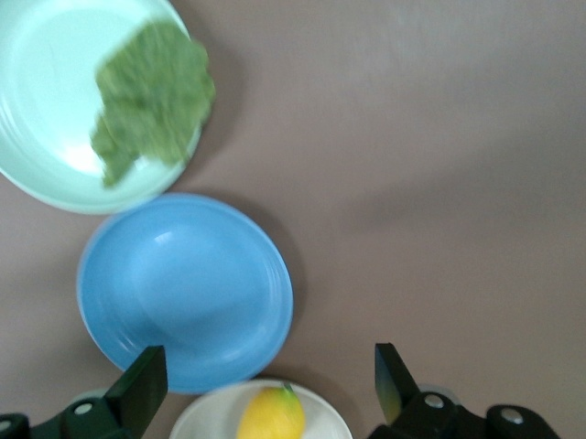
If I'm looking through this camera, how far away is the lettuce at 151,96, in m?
Around 0.30 metres
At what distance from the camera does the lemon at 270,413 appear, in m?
Around 0.34 metres
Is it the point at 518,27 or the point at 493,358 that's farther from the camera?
The point at 493,358
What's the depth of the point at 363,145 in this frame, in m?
Around 0.32 metres
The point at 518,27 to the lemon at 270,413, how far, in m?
Around 0.41 metres
